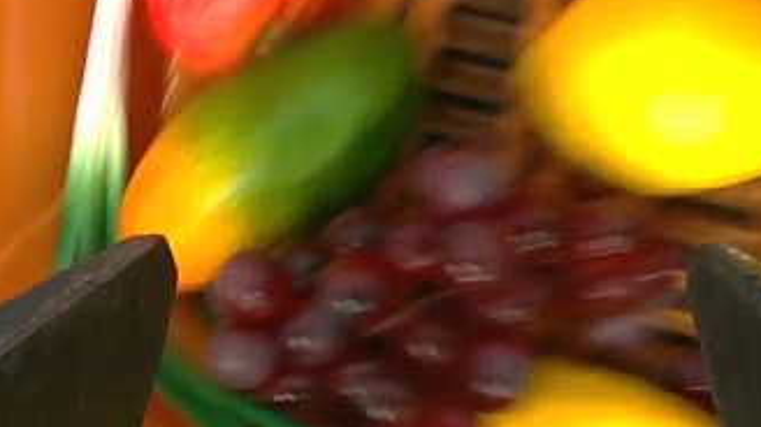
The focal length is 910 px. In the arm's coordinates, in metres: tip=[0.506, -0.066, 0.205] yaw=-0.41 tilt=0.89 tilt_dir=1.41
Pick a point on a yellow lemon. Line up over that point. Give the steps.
Yellow lemon: at (690, 75)
Where the gripper would land: (551, 205)
Offset right in the image ≈ 0.037 m
Offset up in the image ≈ 0.037 m
Image right, in the arm's axes = (cos(yaw), sin(yaw)) = (cos(-0.41), sin(-0.41)) = (0.917, -0.399)
Image up, in the arm's axes = (-sin(yaw), cos(yaw)) = (0.399, 0.917)
Move = offset right · image right + offset up · image up = 0.037 · (0.917, -0.399) + 0.037 · (0.399, 0.917) = (0.049, 0.019) m
Goal = tip + move = (0.506, -0.066) + (0.049, 0.019) = (0.555, -0.047) m
Length of the move = √(0.049² + 0.019²) = 0.053 m
Lined up already (within 0.02 m)? 0.053 ≥ 0.02, so no
